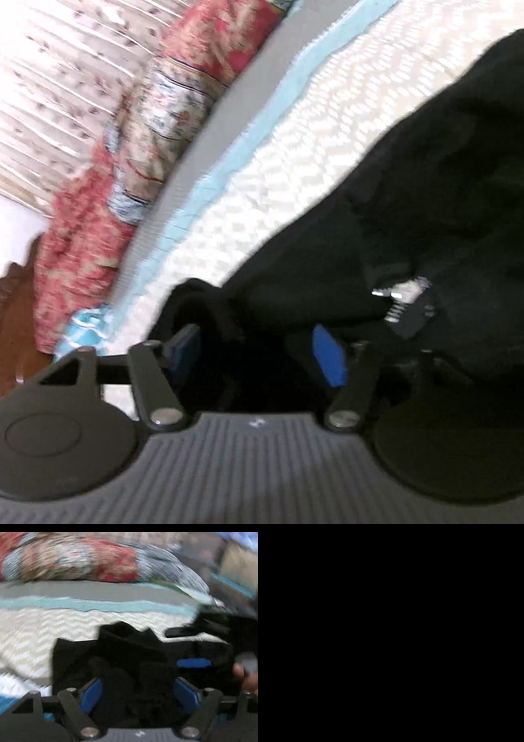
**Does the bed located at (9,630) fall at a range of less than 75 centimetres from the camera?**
yes

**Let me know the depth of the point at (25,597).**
The range from the camera to the point at (25,597) is 47.4 centimetres.

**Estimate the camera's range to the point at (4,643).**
From where the picture was taken, the point at (4,643) is about 26.9 centimetres away.

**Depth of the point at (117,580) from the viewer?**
The camera sees the point at (117,580) at a depth of 77.2 centimetres.

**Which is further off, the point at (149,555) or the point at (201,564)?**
Between the point at (149,555) and the point at (201,564), the one lying at greater depth is the point at (201,564).

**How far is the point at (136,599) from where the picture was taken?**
As far as I can tell, the point at (136,599) is 64.0 centimetres from the camera.

